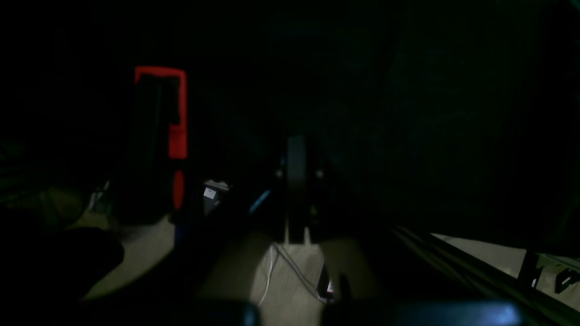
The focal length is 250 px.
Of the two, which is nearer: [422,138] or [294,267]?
[422,138]

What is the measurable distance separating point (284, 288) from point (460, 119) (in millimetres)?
997

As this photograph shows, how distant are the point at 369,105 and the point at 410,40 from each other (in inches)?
2.22

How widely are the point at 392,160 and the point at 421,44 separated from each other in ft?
0.286

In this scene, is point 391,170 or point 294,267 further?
point 294,267

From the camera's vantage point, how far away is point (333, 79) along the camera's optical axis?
0.176m

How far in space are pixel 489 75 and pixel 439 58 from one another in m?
0.046

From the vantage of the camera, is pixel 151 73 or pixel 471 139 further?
pixel 471 139

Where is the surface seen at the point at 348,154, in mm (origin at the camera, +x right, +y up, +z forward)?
(43, 6, 184)

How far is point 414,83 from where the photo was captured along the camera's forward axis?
185mm

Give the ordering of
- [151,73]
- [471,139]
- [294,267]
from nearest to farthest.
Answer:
[151,73]
[471,139]
[294,267]

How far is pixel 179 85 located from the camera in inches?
6.11

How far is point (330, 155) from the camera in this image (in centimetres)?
18.2

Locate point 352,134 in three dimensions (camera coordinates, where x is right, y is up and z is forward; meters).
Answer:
(0.046, 0.021, 0.183)

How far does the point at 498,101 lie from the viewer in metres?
0.196

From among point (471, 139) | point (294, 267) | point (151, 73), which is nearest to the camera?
point (151, 73)

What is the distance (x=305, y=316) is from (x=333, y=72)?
3.555 ft

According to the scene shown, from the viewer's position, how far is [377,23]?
176 millimetres

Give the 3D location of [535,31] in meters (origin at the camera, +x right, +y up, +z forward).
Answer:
(0.196, 0.106, 0.194)

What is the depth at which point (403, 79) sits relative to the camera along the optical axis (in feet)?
0.603

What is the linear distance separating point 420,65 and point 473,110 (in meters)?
0.058

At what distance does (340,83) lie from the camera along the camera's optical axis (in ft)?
0.581

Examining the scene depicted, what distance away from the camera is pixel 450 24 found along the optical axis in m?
0.184
